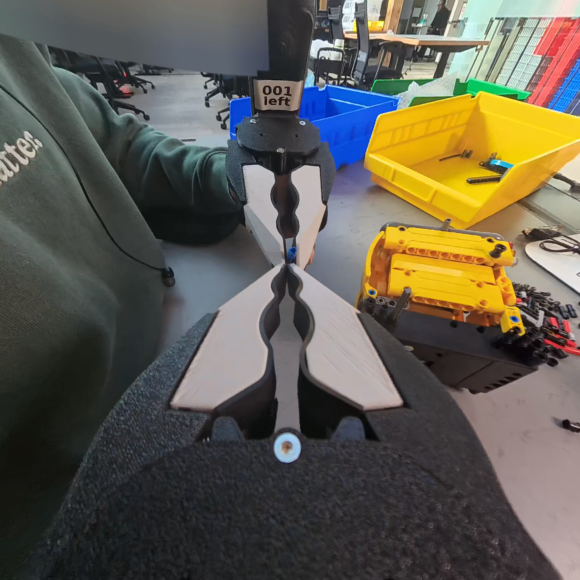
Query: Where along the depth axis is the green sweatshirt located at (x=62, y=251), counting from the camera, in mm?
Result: 170mm.
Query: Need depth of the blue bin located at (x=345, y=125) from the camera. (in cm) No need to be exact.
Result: 44cm.
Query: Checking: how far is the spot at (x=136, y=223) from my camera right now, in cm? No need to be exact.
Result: 25cm.
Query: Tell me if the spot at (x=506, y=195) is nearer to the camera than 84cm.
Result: Yes.
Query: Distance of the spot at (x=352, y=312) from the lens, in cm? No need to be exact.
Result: 10cm.
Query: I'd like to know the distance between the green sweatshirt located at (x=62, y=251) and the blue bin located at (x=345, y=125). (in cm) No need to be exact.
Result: 46cm.
